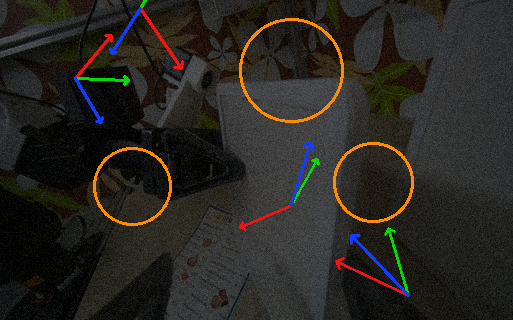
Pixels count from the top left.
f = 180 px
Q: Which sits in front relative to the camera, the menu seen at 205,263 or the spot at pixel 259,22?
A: The menu seen at 205,263
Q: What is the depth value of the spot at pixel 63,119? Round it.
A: Around 23 centimeters
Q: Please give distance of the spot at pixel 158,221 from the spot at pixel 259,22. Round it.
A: Around 63 centimeters
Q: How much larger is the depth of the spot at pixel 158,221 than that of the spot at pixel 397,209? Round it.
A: Around 20 centimeters
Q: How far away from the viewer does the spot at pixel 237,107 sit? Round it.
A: Around 15 centimeters
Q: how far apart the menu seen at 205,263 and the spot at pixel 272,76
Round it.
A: Around 62 centimeters
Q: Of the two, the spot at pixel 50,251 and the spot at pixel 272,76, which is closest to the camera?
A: The spot at pixel 50,251
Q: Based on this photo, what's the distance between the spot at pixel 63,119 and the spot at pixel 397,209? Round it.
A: Around 43 centimeters
